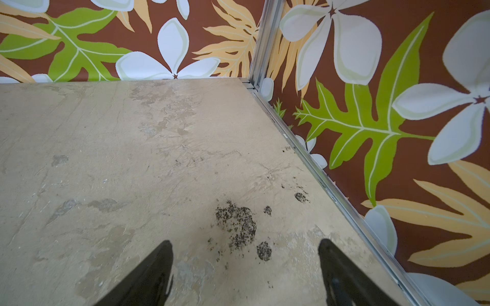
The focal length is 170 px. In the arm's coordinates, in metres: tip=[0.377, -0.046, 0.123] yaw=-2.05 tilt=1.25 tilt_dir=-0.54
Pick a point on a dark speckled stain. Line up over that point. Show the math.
Dark speckled stain: at (236, 222)
Spot straight below the gripper: (223, 288)
Gap right in the image ≈ 0.009 m
Gap up in the image ≈ 0.062 m
Image right, in the arm's axes = (cos(yaw), sin(yaw)) = (cos(-2.05), sin(-2.05)) = (-0.461, -0.887)
Image up, in the arm's axes = (-sin(yaw), cos(yaw)) = (0.887, -0.461)
Move = gap right × image right + gap up × image up = 0.009 × (-0.461, -0.887) + 0.062 × (0.887, -0.461) = (0.051, -0.037) m
Goal = tip + move = (0.377, -0.046) + (0.051, -0.037) = (0.428, -0.083) m
Distance to move = √(0.051² + (-0.037)²) = 0.063 m
Lined up before the move (within 0.02 m)? 0.063 ≥ 0.02, so no
